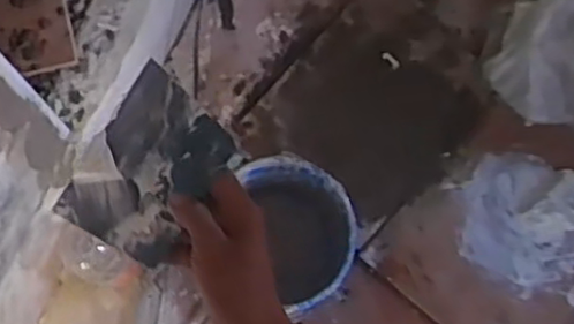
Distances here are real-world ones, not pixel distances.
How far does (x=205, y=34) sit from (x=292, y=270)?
530 millimetres

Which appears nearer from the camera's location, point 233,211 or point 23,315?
point 233,211

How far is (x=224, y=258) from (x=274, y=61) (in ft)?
3.72

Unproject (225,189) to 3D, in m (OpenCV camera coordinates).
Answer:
(-0.047, 0.021, 0.586)

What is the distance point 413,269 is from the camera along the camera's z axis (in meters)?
1.60

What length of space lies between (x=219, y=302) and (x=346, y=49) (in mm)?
1188

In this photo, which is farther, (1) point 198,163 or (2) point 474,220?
(2) point 474,220

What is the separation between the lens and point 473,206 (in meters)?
1.67

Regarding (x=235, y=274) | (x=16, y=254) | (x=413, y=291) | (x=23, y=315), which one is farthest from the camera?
(x=413, y=291)

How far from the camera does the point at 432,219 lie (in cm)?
163.6

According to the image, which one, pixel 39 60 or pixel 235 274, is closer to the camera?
pixel 235 274

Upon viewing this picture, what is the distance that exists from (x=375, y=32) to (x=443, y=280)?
21.47 inches

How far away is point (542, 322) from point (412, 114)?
0.52 m

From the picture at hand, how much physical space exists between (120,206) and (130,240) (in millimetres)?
28

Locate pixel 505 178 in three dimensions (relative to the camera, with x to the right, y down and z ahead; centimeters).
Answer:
(47.6, 3.5, 168.8)

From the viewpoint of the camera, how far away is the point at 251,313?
0.55 meters

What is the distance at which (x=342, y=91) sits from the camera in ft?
5.68

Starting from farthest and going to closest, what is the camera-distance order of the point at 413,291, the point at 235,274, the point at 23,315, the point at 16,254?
the point at 413,291 → the point at 23,315 → the point at 16,254 → the point at 235,274

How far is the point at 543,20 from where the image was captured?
168.3 centimetres

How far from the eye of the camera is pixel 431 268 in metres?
1.62

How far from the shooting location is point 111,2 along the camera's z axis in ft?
4.45

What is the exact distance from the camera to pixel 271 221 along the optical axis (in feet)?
4.96

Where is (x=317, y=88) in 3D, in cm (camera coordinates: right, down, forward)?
(6.7, -16.3, 170.2)
